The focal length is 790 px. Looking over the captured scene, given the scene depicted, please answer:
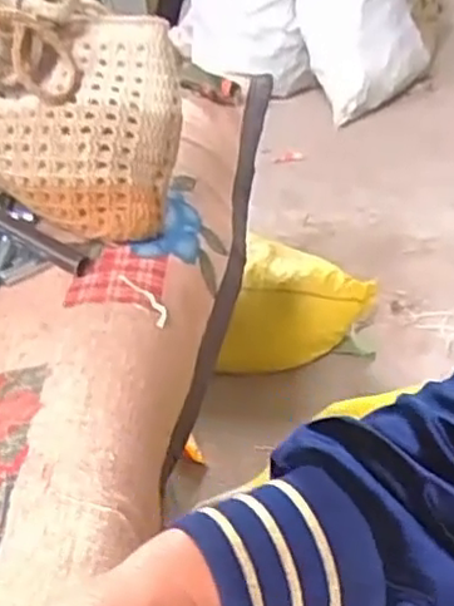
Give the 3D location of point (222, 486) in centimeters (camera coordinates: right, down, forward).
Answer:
(-0.7, 26.2, 110.8)

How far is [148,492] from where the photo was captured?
44.8 cm

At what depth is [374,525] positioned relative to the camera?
289 mm

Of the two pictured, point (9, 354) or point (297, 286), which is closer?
point (9, 354)

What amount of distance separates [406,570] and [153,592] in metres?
0.098

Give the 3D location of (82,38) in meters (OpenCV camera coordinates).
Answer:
(-0.110, -0.196, 0.644)

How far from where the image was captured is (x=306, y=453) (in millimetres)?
302

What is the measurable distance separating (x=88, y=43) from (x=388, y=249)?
109.7 centimetres

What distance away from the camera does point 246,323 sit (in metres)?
1.319

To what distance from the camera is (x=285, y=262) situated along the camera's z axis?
135.0cm

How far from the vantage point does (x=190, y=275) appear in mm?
648

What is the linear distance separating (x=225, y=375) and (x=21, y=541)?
0.963 metres

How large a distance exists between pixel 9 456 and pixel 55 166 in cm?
26.2

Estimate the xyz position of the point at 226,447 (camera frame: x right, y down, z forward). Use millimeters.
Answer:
(-1, 219, 1186)

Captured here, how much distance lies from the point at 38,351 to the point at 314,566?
30.2 cm

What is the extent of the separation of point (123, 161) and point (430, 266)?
106.4 cm

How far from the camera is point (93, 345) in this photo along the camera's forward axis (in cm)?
52.9

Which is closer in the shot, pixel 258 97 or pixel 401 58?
pixel 258 97

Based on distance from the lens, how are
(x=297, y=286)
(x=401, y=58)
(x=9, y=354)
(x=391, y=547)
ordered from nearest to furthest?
(x=391, y=547)
(x=9, y=354)
(x=297, y=286)
(x=401, y=58)

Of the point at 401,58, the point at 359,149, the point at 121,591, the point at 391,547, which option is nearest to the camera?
the point at 121,591

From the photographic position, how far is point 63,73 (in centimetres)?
63.6

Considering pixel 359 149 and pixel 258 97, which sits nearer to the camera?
pixel 258 97

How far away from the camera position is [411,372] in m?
1.326
